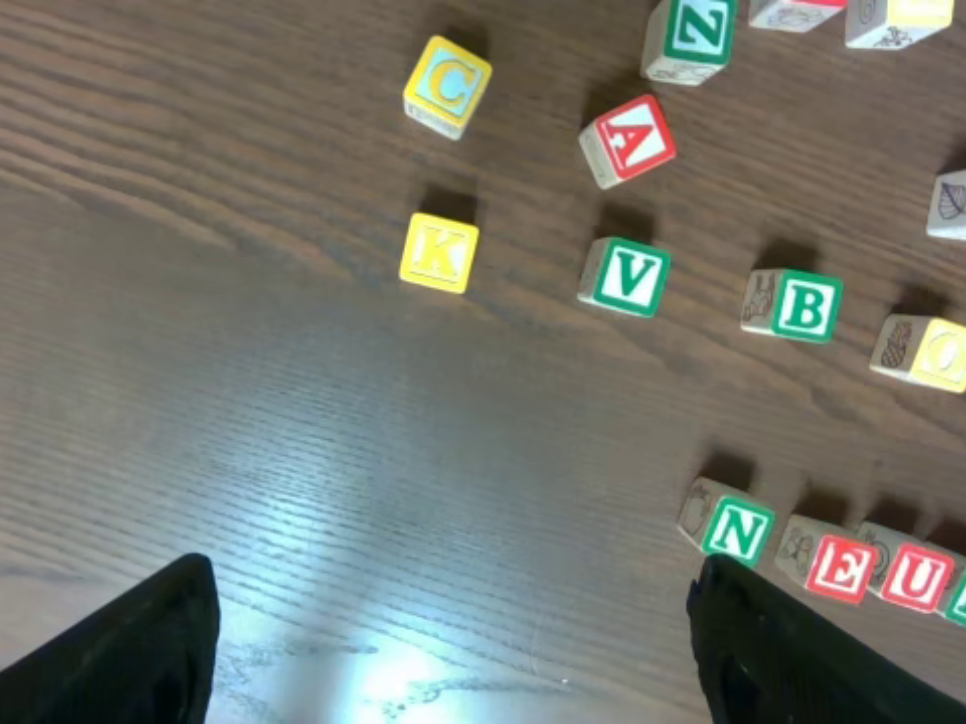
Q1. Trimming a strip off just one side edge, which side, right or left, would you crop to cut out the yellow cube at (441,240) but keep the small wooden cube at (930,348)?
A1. left

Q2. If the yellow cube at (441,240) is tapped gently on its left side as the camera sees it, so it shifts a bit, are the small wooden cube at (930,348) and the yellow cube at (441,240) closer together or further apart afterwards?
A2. closer together

